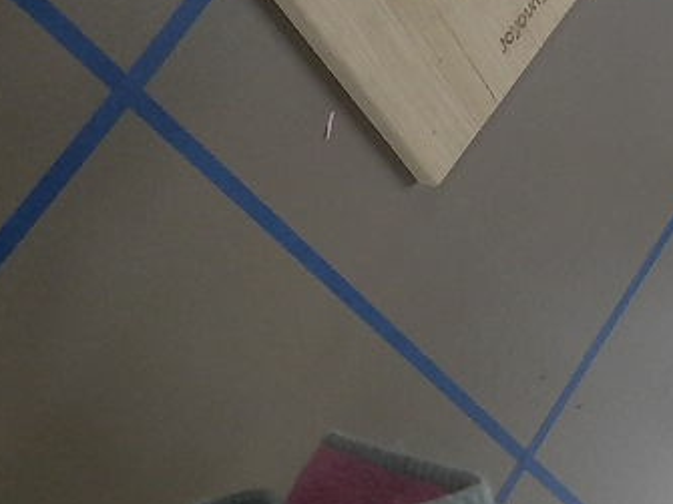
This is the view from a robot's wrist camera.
lens-to-spot at x=87, y=314 distance - 17 in
the spot at x=171, y=71 depth - 17 in
the spot at x=240, y=233 distance to camera - 19 in
depth reading for the spot at x=475, y=75 - 21 in
depth of the spot at x=260, y=243 - 19 in
distance camera to the spot at x=250, y=97 - 18 in
depth to the spot at x=410, y=318 - 22 in
